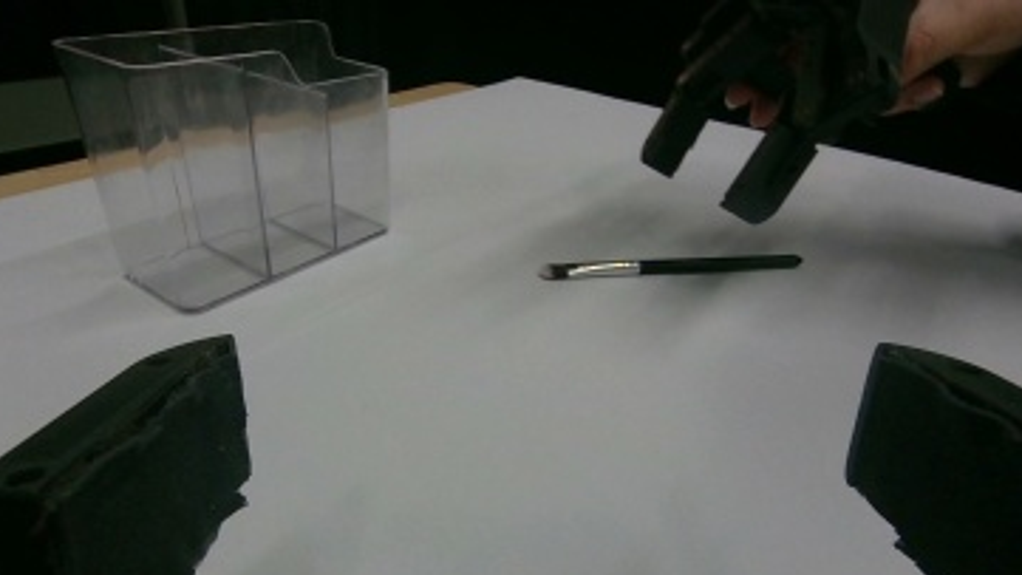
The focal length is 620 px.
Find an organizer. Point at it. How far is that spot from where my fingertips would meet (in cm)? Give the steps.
Where the fingertips would meet: pixel (542, 381), depth ≈ 11.4 cm
Organizer: pixel (233, 120), depth ≈ 24.7 cm
Forward = object depth - fingertip depth = 24.7 - 11.4 = 13.3 cm
Right of the fingertips ≈ -11.3 cm
Down from the fingertips ≈ -9.6 cm
Total distance = √(forward² + right² + down²) = √(13.3² + (-11.3)² + (-9.6)²) = 19.9 cm
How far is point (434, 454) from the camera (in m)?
0.211
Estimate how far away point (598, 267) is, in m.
0.326
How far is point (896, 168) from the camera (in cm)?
51.3
